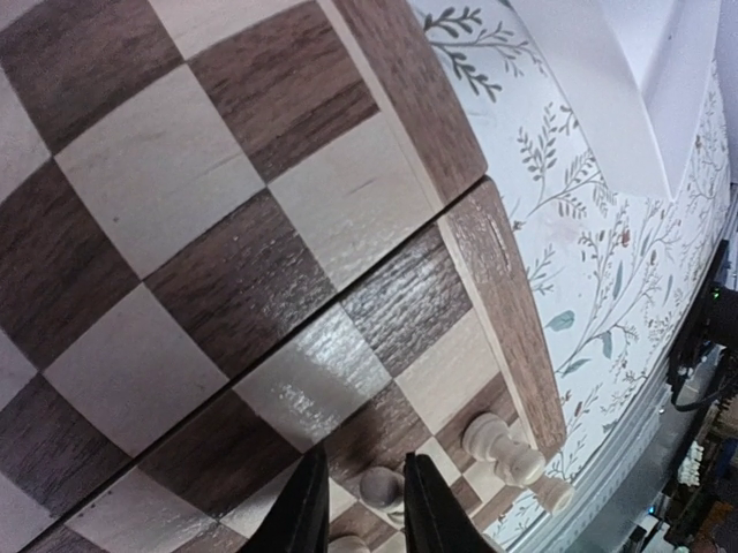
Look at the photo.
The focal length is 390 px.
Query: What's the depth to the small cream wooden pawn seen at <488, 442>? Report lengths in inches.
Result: Somewhere near 4.5 in.
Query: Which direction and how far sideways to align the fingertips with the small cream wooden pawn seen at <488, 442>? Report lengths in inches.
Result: 1.5 in right, approximately.
